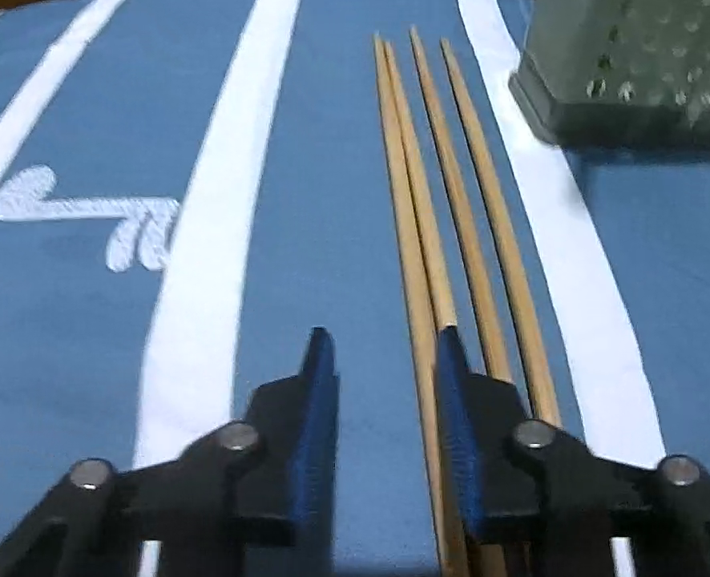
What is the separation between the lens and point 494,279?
16.5cm

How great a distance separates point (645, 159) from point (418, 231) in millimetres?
128

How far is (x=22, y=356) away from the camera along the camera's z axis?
0.459 feet

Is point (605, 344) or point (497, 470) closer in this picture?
point (497, 470)

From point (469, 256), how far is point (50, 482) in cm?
15.6

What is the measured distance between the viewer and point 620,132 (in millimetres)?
202

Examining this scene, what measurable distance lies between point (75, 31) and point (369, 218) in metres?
0.25

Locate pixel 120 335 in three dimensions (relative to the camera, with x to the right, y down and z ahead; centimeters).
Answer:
(-7.6, 1.7, 14.7)

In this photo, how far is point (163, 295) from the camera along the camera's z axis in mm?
156

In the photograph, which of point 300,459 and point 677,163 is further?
point 677,163

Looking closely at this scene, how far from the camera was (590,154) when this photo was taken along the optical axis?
203mm

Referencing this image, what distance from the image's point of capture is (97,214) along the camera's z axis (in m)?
0.17

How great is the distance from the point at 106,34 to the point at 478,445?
308 mm

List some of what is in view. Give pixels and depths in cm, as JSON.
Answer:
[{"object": "striped cloth", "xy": [68, 102], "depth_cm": 21.4}, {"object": "perforated green holder", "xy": [669, 22], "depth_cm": 14.8}]

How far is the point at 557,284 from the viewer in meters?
0.16

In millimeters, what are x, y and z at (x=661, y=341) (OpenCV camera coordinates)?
(108, 22, 150)

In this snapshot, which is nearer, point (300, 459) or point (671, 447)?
point (300, 459)

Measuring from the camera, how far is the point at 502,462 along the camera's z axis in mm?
78
